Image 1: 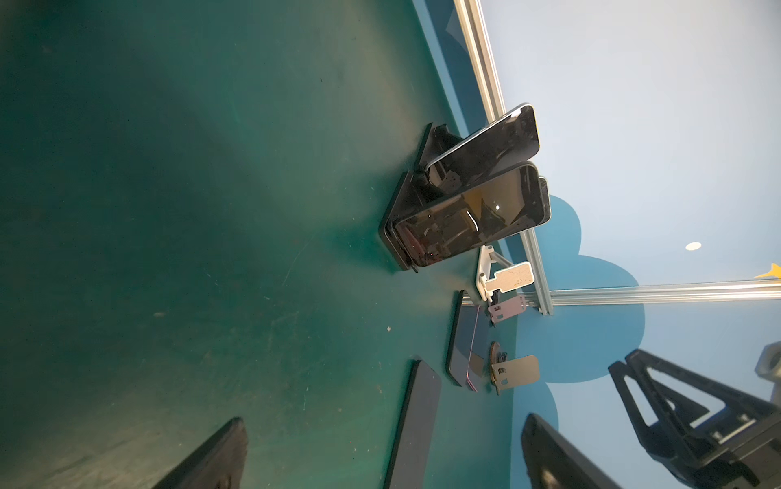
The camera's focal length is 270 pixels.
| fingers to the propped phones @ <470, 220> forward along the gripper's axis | 7.9 inches |
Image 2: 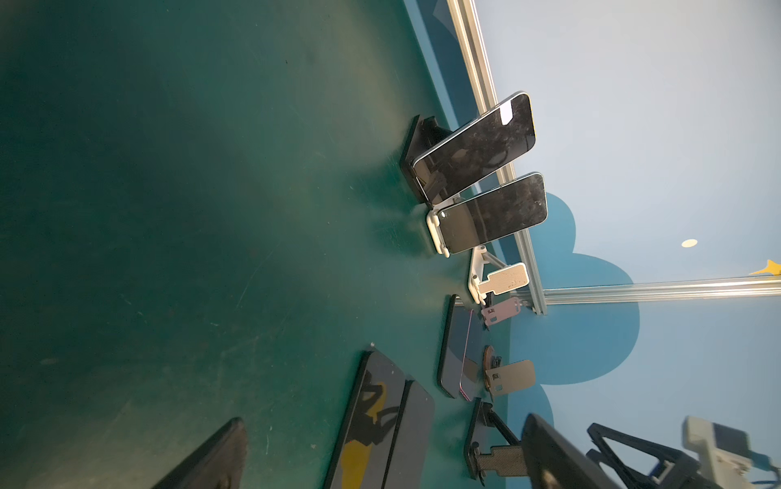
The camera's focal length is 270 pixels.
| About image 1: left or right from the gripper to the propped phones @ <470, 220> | right |
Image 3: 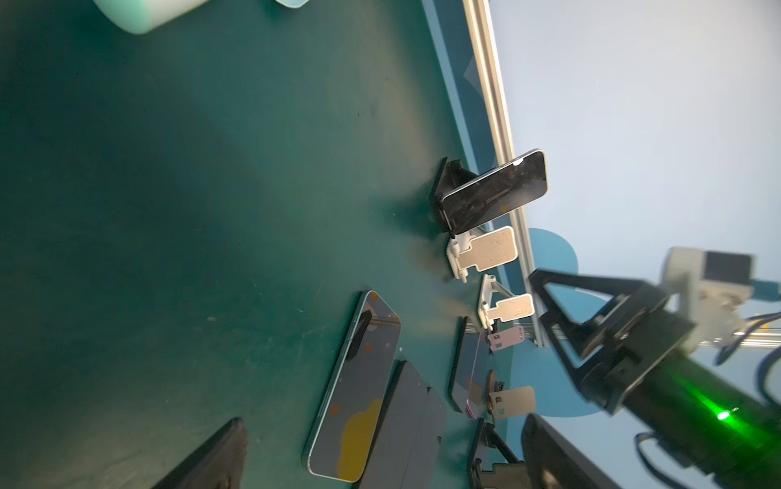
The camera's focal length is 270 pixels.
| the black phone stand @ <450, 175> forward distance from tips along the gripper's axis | 15.5 inches |
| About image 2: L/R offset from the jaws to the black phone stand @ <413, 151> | 1.6 inches right |
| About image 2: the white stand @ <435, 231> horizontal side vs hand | right |
